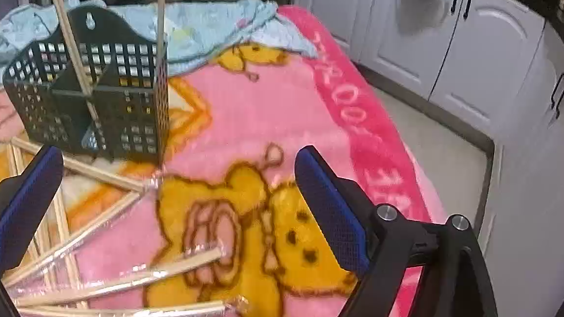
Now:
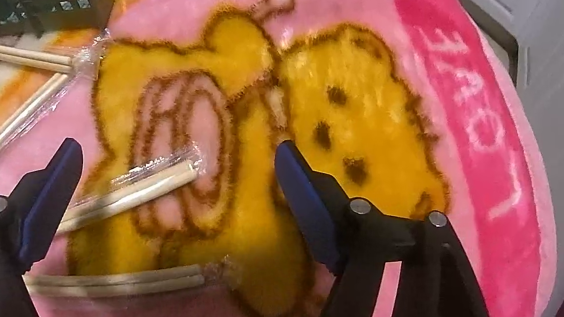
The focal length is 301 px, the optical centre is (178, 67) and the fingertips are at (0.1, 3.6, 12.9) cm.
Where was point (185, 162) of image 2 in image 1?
[214, 249]
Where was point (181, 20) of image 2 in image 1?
[212, 166]
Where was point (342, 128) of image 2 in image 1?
[303, 233]
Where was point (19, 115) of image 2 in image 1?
[106, 216]
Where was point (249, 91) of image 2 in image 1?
[251, 212]
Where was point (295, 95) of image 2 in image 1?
[277, 215]
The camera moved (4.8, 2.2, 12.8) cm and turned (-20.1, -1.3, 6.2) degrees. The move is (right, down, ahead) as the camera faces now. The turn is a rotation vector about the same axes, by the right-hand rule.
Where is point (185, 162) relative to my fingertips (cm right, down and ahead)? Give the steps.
Match in image 1: (214, 249)
Lens distortion: too large to triangulate
Depth ≈ 14.6 cm
Right of the camera ≈ 0.4 cm
Down from the camera ≈ 4.8 cm
From the fingertips = (right, down, depth) - fingertips = (0.4, 4.8, 14.6) - (0.1, 3.6, 12.9) = (0.3, 1.2, 1.7) cm
Between the fingers? maybe
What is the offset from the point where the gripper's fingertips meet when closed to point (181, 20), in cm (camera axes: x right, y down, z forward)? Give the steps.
Match in image 1: (212, 166)
Lens distortion: small
With the camera's turn undone = (212, 166) rotated by (20.1, 1.3, -6.2) degrees = (222, 53)
Shift in x = 222 - 181 = 41 px
Pixels from centre = 222 - 178 = 44 px
Depth = (focal length · move right - pixels from centre · move ahead) / shift = (301 · 4.8 - 44 · 12.8) / 41 = (1444.8 - 563.2) / 41 = 881.6 / 41 = 21.5 cm
Right of the camera = (x - centre x) · depth / focal length = (181 - 178) · 21.5 / 301 = 0.2 cm
Down from the camera = (y - centre y) · depth / focal length = (20 - 67) · 21.5 / 301 = -3.4 cm
From the fingertips = (right, down, depth) - fingertips = (0.2, -3.4, 21.5) - (0.1, 3.6, 12.9) = (0.1, -7.0, 8.6) cm
Between the fingers? no
